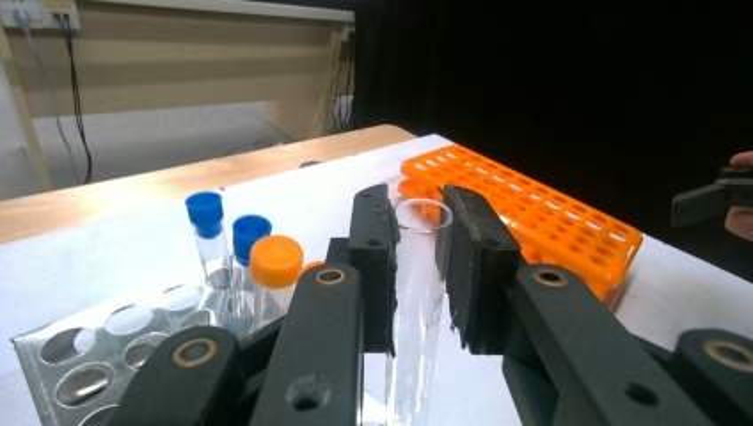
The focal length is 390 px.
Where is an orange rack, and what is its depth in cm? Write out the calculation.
Location: (569, 235)
Edges: (411, 158), (627, 269)
Apparent size = √((627 - 411)² + (269 - 158)²) = 243 px
True size ≈ 24.4 cm
Distance from the camera = focal length · true size / apparent size = 390 · 24.4 / 243 = 39.2 cm
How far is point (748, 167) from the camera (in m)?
0.298
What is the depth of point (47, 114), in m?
1.222
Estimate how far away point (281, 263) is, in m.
0.148
